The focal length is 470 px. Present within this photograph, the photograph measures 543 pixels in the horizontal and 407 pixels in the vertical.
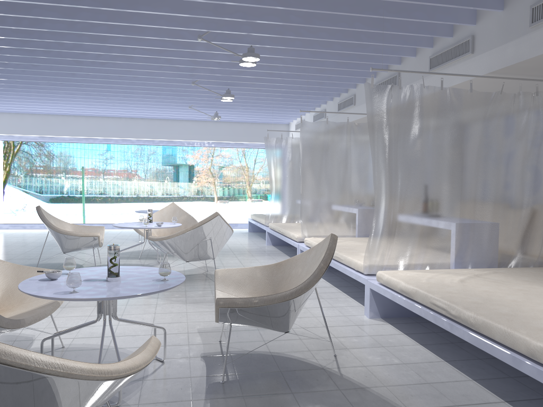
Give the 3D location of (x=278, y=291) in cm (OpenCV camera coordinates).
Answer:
(5, 57, 307)

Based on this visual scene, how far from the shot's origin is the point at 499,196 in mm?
3943

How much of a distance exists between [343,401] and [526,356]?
2.81 feet

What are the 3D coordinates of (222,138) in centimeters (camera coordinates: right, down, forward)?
(-110, -147, 1067)

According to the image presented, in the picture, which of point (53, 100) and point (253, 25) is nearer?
point (253, 25)

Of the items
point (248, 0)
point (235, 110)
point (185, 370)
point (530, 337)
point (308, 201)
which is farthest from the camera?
point (235, 110)

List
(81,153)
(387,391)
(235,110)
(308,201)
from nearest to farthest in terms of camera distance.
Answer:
(387,391) < (308,201) < (235,110) < (81,153)

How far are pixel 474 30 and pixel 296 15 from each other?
1.55 m

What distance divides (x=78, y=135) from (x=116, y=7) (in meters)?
6.89

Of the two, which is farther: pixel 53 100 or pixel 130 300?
pixel 53 100

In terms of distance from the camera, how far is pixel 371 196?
609cm

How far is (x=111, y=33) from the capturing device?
4.48 metres

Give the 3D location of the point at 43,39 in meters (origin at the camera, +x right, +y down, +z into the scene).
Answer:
(-2.28, -1.64, 4.69)

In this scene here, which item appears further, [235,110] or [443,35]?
[235,110]

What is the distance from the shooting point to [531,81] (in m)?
4.19

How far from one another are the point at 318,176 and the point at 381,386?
3707mm

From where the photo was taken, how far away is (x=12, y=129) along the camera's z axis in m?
9.82

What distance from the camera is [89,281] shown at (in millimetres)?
2430

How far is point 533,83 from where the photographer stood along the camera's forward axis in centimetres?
428

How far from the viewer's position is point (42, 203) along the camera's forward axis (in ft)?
38.2

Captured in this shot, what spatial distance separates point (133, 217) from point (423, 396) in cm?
1066

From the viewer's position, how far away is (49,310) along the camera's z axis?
2741mm

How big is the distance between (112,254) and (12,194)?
1062cm
